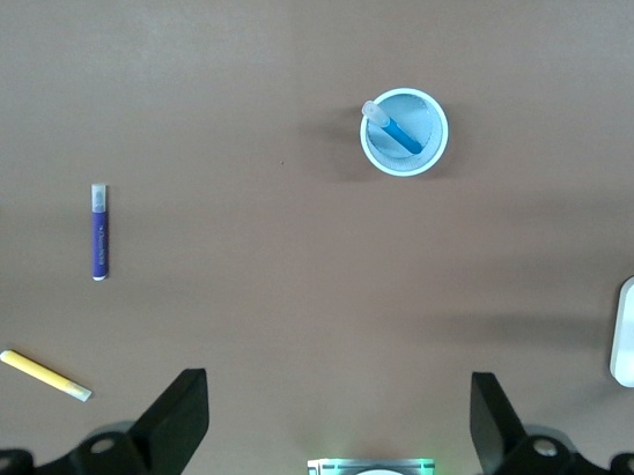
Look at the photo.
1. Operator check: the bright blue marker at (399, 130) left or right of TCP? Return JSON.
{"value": "right"}
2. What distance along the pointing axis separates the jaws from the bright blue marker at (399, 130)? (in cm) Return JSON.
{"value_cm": 36.3}
